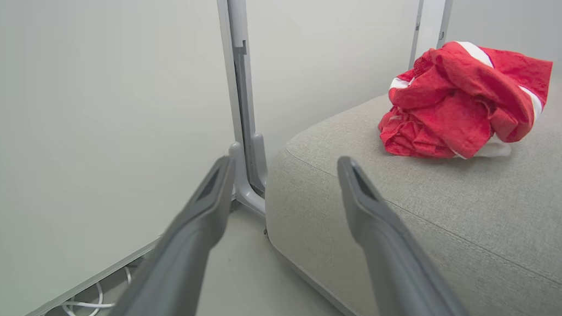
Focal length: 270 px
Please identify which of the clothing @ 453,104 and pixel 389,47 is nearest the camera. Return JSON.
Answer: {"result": "clothing @ 453,104"}
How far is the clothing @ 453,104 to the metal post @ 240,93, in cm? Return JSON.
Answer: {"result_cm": 51.0}
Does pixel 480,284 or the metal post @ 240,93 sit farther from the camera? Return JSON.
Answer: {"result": "metal post @ 240,93"}
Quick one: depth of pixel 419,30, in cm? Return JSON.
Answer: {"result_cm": 131.3}
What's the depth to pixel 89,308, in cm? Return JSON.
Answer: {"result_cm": 60.2}
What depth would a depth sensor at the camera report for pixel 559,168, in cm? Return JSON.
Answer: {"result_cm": 33.2}
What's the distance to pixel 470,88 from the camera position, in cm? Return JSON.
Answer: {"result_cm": 31.2}
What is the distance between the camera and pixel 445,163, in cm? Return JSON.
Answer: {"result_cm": 36.7}
